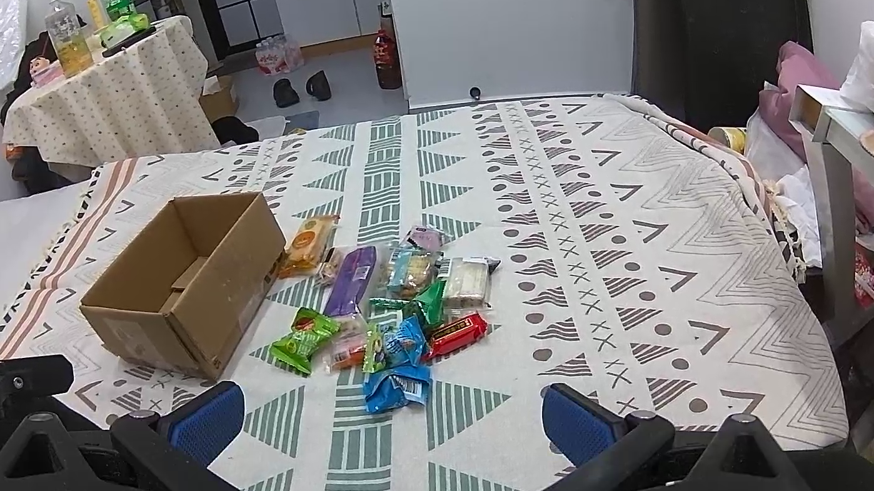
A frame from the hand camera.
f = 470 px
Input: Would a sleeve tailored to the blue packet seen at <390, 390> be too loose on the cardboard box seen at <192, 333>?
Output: No.
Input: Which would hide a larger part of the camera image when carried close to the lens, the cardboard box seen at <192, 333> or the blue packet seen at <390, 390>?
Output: The cardboard box.
